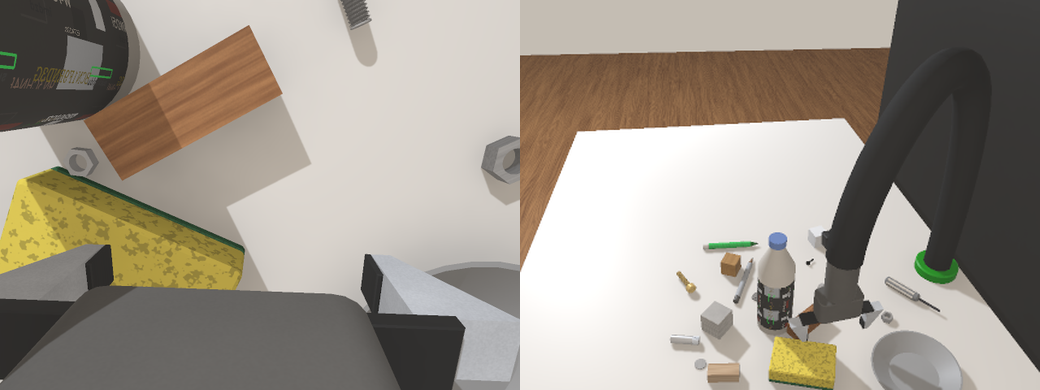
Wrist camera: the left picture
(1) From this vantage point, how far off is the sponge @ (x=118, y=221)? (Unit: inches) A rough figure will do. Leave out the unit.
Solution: 6
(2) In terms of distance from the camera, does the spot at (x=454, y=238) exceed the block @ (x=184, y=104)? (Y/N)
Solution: Y.
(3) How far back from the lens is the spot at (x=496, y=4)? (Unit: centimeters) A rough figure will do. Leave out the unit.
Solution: 16
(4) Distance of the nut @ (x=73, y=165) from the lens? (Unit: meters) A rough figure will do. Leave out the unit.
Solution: 0.18
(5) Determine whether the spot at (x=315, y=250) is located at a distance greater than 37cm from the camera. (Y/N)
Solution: N.
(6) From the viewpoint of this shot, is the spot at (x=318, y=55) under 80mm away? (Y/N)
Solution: N.
